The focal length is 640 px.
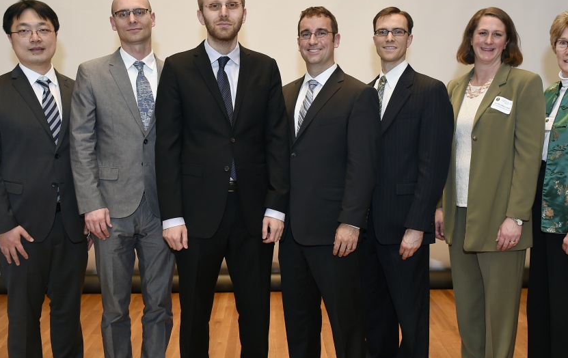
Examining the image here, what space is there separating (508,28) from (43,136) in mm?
2175

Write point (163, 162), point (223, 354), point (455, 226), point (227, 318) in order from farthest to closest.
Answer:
point (227, 318) > point (223, 354) > point (455, 226) > point (163, 162)

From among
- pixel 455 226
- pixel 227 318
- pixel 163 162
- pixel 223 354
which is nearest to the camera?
pixel 163 162

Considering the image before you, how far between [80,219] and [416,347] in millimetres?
1689

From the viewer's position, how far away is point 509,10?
5.46 meters

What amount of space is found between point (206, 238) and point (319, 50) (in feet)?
3.12

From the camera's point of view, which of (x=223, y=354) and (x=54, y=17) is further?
(x=223, y=354)

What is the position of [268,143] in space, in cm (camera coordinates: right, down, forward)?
(-7, -15, 276)

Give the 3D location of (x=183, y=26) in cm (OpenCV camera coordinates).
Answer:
(-85, -129, 542)

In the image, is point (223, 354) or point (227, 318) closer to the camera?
point (223, 354)

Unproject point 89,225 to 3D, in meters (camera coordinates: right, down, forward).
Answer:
(-0.87, 0.21, 2.82)

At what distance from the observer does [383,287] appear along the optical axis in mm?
3274

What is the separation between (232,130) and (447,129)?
99 cm

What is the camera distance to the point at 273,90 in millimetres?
2767

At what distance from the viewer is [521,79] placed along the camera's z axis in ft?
9.75

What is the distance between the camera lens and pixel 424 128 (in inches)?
114

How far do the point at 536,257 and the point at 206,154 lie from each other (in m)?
1.69

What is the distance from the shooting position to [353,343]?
2869mm

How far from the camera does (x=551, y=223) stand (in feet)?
9.78

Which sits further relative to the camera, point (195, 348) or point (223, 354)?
point (223, 354)

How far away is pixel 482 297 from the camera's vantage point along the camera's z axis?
3.18m

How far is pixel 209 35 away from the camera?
2724mm

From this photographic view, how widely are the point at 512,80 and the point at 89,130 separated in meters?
1.92
